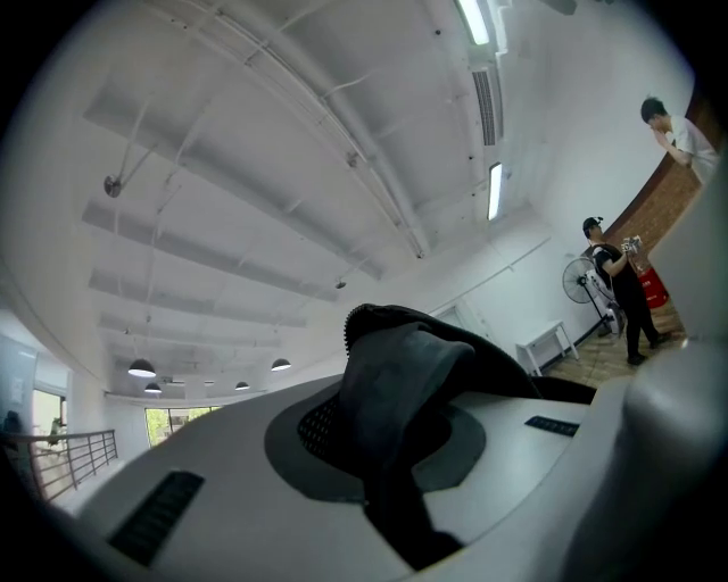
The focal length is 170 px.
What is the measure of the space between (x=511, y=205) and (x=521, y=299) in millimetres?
2005

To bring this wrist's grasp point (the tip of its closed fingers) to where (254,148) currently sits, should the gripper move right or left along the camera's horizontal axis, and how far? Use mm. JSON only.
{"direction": "left", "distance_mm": 1173}

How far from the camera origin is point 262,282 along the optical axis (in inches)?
117.67

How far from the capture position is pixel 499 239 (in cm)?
309.8

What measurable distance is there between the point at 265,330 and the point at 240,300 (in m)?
1.471

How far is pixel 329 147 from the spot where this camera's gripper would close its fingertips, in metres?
2.020

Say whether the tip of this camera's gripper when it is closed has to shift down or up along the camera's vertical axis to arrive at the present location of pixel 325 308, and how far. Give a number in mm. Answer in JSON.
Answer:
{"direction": "down", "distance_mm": 502}

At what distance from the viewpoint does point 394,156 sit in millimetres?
1810

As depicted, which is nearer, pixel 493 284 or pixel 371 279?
pixel 493 284

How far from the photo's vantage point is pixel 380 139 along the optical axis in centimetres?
156.6

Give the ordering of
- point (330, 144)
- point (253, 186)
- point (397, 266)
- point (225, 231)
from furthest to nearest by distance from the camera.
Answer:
point (397, 266), point (225, 231), point (253, 186), point (330, 144)

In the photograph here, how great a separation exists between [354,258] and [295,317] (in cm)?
271.2

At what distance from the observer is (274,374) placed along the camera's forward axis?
5.396m

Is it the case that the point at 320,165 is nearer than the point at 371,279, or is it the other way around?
the point at 320,165

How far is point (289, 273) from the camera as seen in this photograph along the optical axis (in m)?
3.333

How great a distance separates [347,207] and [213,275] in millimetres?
2634

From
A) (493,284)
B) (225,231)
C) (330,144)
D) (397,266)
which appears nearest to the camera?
(330,144)

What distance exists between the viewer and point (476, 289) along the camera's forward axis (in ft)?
10.693

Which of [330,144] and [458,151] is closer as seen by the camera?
[330,144]

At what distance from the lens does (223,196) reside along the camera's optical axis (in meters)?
1.561

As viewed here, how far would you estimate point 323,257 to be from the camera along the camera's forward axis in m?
3.264

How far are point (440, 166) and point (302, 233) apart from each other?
89.47 inches

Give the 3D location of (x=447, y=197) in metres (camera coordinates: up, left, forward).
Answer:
(1.627, -1.446, 2.629)

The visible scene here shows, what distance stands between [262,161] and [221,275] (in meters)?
2.143

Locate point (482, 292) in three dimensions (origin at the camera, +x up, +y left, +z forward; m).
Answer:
(-0.062, -2.466, 3.188)

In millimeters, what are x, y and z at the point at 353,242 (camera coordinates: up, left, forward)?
(889, 224, 3158)

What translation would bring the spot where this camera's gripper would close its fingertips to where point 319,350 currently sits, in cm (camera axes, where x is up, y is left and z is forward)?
(-175.0, 136.4, 470.4)
